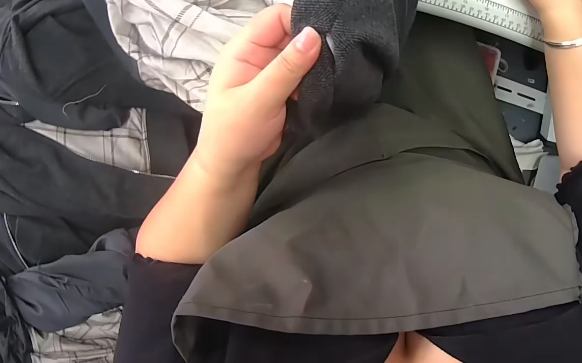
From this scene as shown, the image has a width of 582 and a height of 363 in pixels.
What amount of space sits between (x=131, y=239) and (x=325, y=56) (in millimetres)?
300

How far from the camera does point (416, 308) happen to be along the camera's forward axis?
0.562 ft

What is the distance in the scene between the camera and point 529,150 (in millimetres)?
836

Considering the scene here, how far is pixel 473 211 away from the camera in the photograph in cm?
18.6

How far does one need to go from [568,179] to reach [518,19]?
183mm

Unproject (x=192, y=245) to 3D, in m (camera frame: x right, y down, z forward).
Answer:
(-0.088, 0.057, 0.264)

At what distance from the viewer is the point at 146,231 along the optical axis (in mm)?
297

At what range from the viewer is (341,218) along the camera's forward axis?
212 mm

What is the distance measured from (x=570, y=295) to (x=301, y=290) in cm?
17.1

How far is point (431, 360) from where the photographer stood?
0.577ft

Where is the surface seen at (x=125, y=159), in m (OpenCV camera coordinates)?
(-0.217, -0.022, 0.368)

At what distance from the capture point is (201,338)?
0.187 metres

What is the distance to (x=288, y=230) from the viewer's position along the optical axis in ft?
0.693

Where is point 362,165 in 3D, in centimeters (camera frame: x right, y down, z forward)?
(7.6, -1.7, 33.0)

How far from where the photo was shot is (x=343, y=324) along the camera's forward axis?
6.75 inches
